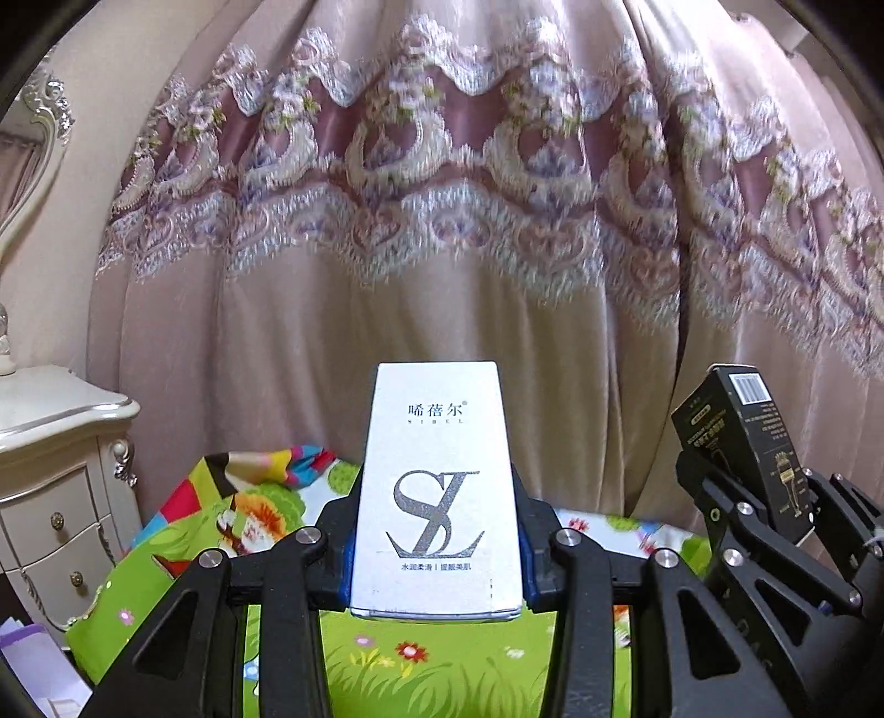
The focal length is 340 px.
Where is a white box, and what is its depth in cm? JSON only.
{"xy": [437, 532], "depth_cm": 7.6}
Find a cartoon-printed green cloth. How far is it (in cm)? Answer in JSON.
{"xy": [237, 505], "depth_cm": 41.2}
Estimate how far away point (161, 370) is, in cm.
53.4
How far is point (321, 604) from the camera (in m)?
0.06
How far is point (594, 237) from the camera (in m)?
0.48
